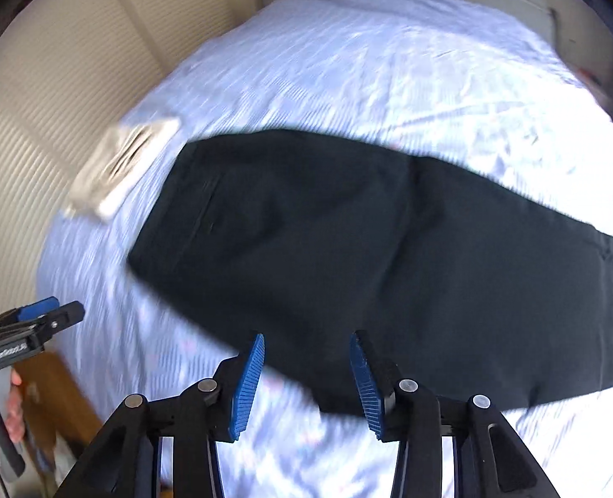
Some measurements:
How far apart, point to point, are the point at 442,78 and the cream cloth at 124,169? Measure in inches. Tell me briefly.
My estimate is 23 inches.

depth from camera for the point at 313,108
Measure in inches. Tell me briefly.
That's 13 inches.

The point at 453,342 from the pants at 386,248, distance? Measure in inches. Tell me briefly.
About 4 inches apart.

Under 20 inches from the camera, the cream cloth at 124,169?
yes

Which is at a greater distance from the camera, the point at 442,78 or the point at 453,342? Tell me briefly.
My answer is the point at 442,78.

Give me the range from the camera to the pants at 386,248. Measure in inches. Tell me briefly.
I'd estimate 8 inches.

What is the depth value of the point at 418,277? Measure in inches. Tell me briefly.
About 8 inches.

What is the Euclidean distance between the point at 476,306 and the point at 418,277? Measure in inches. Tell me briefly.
2 inches

